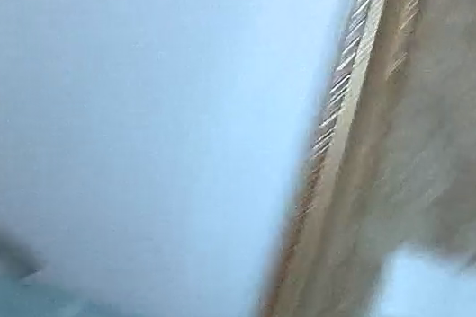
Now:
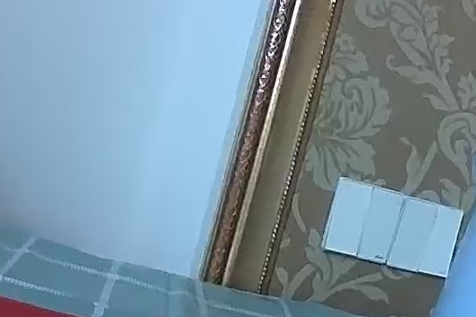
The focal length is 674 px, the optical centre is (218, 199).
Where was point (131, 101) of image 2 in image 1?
[184, 158]
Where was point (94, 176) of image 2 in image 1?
[142, 232]
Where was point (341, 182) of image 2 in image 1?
[395, 251]
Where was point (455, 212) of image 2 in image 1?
out of view
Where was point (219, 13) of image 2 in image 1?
[276, 72]
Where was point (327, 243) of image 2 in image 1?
[378, 312]
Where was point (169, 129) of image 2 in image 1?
[222, 189]
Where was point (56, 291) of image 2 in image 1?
out of view
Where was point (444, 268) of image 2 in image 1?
out of view
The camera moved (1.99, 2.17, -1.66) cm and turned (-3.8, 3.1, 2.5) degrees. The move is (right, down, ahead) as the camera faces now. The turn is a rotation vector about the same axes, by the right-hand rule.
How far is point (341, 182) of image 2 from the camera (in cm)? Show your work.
Match in image 1: (395, 251)
Lens distortion: too large to triangulate
Depth by eye ≈ 80.1 cm
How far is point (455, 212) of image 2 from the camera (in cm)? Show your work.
Match in image 1: out of view, so can't triangulate
Depth by eye ≈ 81.9 cm
